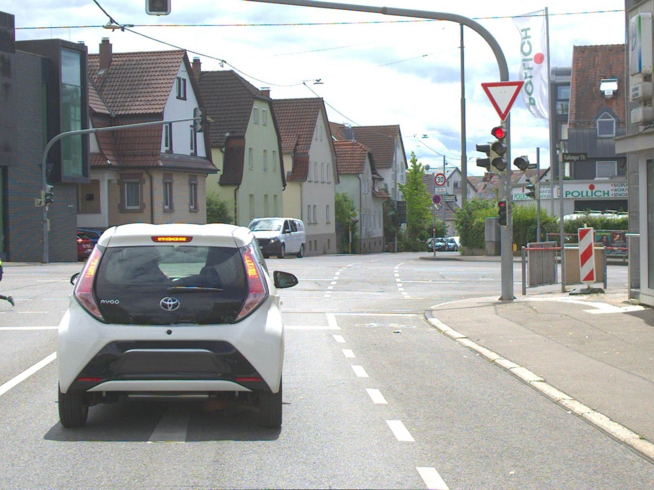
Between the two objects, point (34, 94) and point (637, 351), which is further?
point (34, 94)

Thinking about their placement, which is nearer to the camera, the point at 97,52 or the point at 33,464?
the point at 33,464

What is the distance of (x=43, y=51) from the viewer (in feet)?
201

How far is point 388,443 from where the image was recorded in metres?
9.59

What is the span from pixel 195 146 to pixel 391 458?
66949 mm

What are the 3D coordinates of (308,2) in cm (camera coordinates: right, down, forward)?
(-34, -439, 2545)

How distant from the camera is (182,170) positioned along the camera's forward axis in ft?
241

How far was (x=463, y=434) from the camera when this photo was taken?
10203mm

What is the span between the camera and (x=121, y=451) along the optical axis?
9178 mm

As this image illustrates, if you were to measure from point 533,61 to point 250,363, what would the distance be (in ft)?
185

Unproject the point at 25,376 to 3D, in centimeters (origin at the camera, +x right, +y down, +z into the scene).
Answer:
(-294, 127, 1361)

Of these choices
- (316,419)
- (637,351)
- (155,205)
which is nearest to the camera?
(316,419)

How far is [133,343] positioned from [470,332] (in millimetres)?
10311

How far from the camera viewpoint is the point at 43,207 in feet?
195

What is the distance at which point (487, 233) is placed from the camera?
60.8 meters

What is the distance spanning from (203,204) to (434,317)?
182 feet

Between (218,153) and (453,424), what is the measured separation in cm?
6882

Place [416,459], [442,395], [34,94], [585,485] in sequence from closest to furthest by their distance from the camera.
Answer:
1. [585,485]
2. [416,459]
3. [442,395]
4. [34,94]

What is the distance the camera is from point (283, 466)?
28.8ft

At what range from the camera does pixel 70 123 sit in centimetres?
6114

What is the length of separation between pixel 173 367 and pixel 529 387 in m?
4.85

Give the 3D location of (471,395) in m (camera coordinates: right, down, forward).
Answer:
(1.29, 1.34, 12.51)

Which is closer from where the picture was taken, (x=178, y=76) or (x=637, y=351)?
(x=637, y=351)
